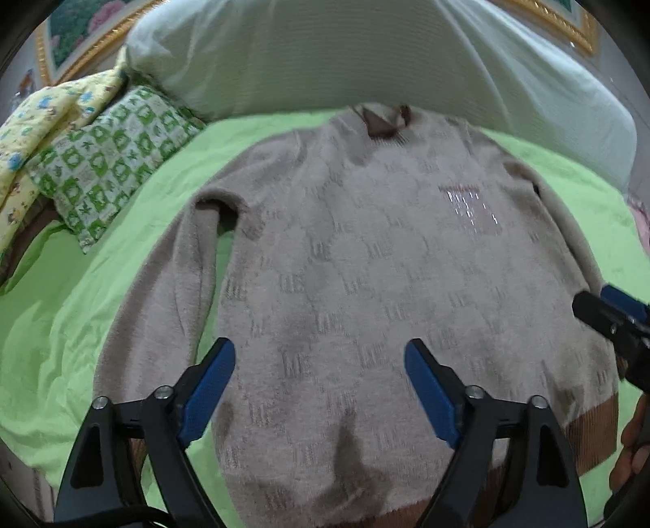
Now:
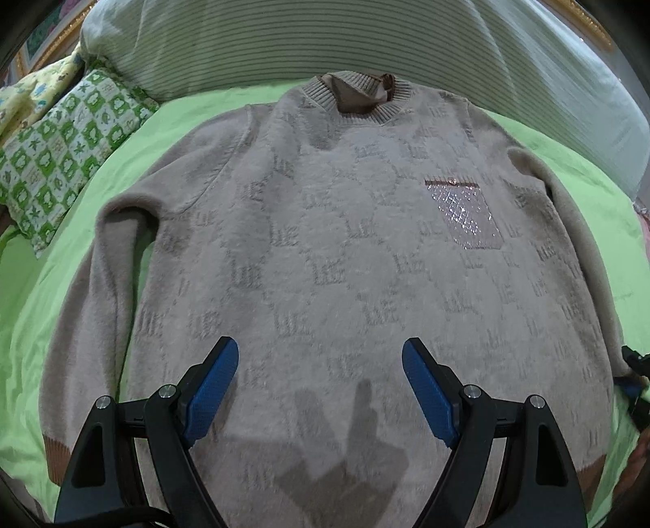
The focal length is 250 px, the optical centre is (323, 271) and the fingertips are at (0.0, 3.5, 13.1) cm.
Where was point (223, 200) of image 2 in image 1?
[288, 201]
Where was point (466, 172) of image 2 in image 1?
[470, 180]
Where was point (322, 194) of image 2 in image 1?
[367, 198]
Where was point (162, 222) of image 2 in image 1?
[241, 214]
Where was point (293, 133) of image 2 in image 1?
[337, 152]
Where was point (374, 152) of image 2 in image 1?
[399, 167]
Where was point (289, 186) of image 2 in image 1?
[340, 192]
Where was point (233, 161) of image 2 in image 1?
[291, 173]
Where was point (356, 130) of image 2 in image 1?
[383, 150]
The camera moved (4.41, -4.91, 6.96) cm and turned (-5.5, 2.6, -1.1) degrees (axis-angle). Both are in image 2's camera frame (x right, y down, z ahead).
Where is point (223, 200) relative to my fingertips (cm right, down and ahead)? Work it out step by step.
Match in image 1: (288, 201)
Lens distortion: too large to triangulate
Estimated depth ≈ 22.3 cm
Right of the camera ≈ -9.7 cm
Down from the camera ≈ -7.0 cm
From the fingertips = (right, down, depth) − fingertips = (-9.7, -7.0, 22.3) − (0.0, 3.5, 13.1) = (-9.7, -10.5, 9.2) cm
Is that point where the fingertips would close? no
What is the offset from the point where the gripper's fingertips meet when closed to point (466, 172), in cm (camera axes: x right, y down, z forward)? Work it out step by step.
Match in image 1: (470, 180)
Lens distortion: too large to triangulate
Estimated depth ≈ 25.0 cm
Right of the camera ≈ 17.5 cm
Down from the camera ≈ -12.1 cm
From the fingertips = (right, down, depth) − fingertips = (17.5, -12.1, 25.0) − (0.0, 3.5, 13.1) = (17.5, -15.6, 11.9) cm
Is that point where the fingertips would close? no
